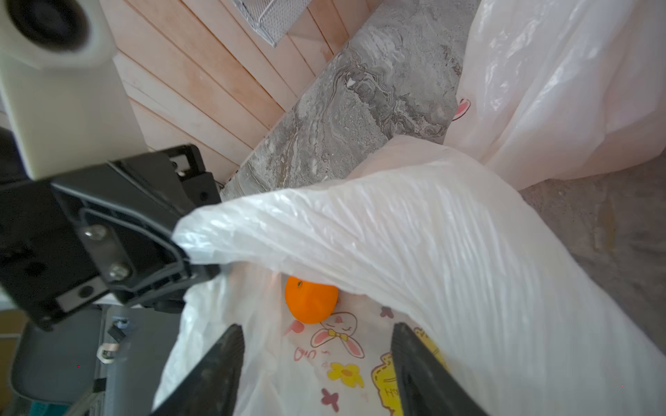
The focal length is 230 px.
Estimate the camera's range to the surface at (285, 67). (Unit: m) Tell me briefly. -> About 0.564 m from the camera.
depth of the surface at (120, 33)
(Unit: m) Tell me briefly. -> Maybe 0.412 m.
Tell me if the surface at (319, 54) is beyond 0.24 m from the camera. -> yep
